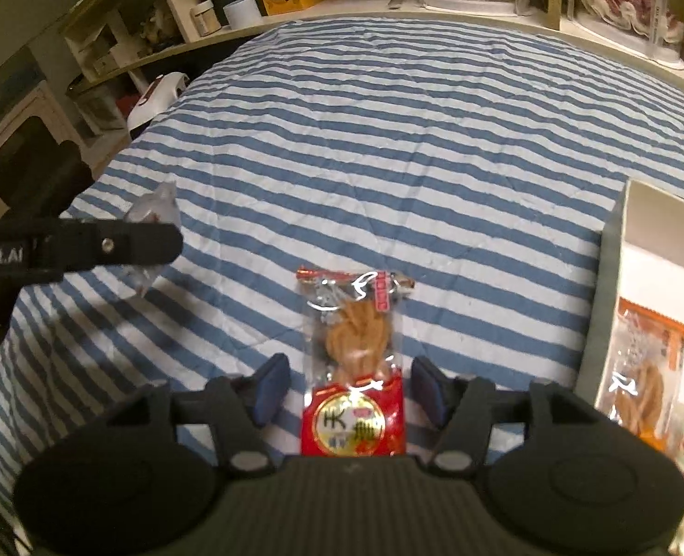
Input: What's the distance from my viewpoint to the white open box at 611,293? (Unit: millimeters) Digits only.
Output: 127
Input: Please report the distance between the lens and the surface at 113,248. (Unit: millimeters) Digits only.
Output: 114
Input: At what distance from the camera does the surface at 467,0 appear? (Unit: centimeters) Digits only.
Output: 33.4
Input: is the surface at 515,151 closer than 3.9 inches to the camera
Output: Nope.
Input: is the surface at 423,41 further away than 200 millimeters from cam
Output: Yep.
